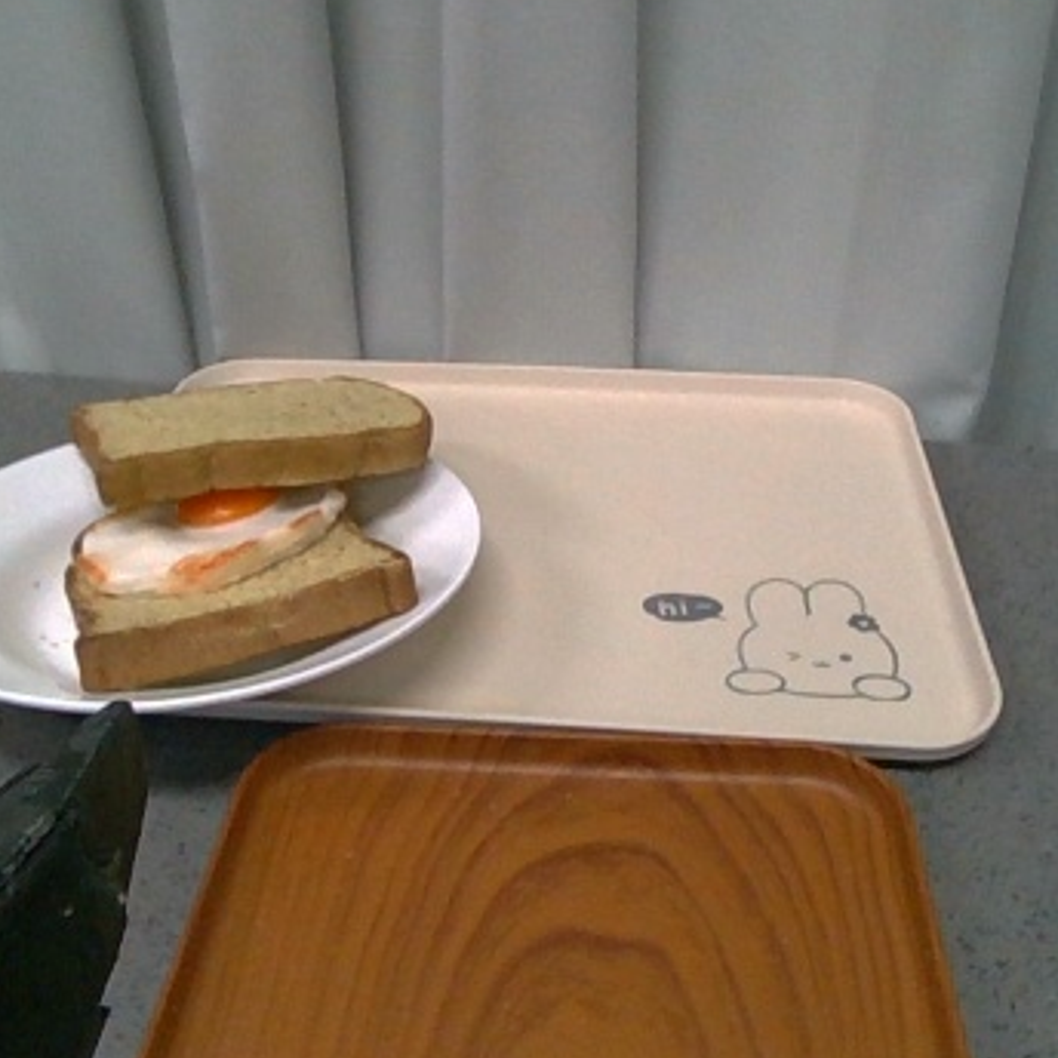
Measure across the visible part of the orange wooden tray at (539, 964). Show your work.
True span ≈ 22.4 cm
Opposite edges: (179, 953), (942, 953)
Apparent span = 942 - 179 = 763 px
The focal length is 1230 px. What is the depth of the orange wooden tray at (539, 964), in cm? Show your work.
Distance = focal length · true span / apparent span = 1230 · 22.4 / 763 = 36.1 cm
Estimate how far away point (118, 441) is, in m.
0.47
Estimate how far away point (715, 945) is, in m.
0.36
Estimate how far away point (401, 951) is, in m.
0.36
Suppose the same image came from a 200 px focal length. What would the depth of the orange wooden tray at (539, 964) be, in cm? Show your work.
Distance = focal length · true span / apparent span = 200 · 22.4 / 763 = 5.9 cm
